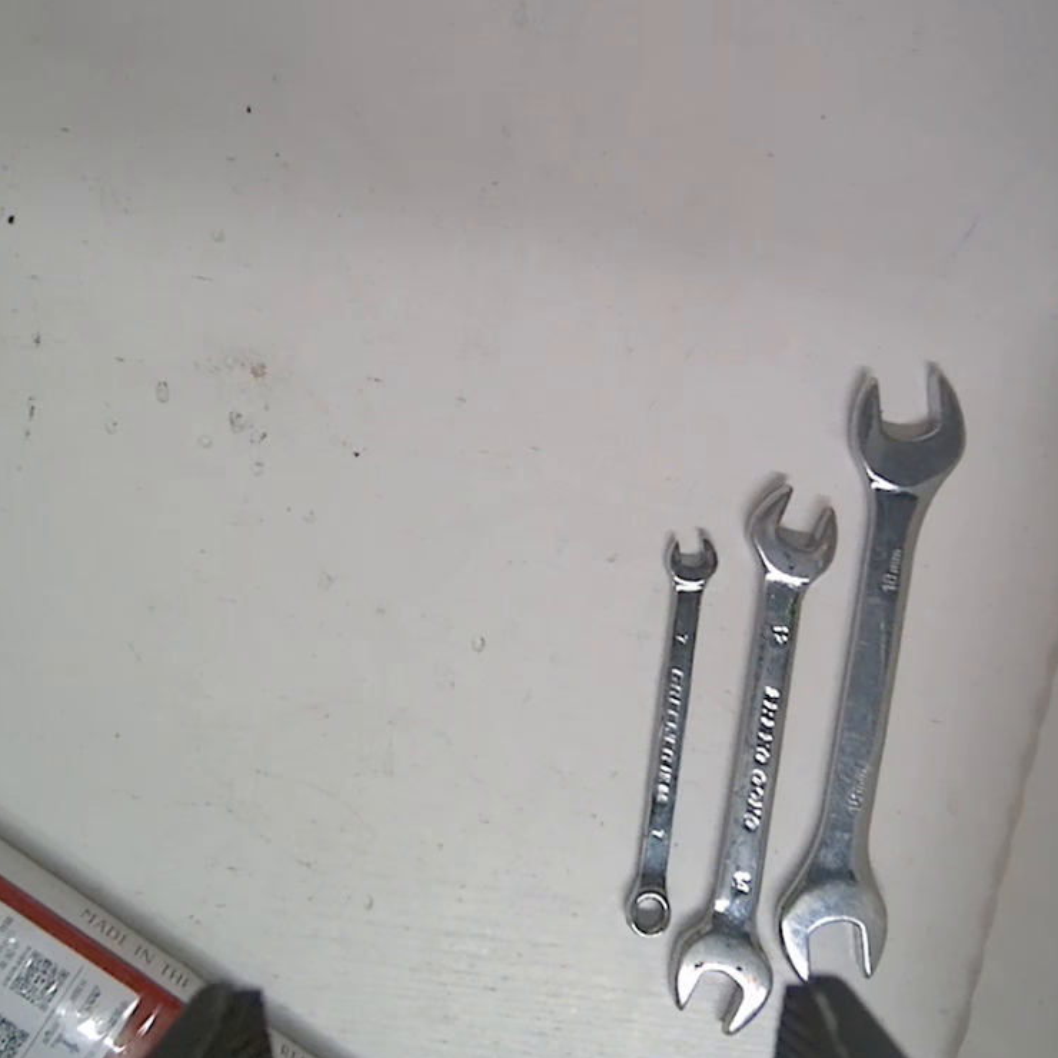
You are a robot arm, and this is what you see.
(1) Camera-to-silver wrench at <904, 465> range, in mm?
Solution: 295
